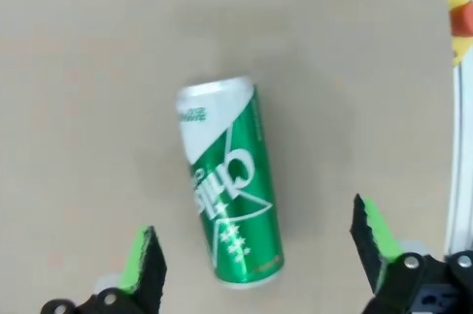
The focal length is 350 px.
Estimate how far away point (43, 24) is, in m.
0.25
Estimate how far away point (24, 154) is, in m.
0.26
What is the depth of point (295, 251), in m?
0.26
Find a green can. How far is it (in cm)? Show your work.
Pixel: (226, 179)
Endpoints: (193, 190), (270, 176)
Size in the image = √((270 − 193)² + (190 − 176)²) = 78 px
Physical size ≈ 4.9 cm
Depth = focal length × physical size / size in the image = 350 × 4.9 / 78 = 22.0 cm
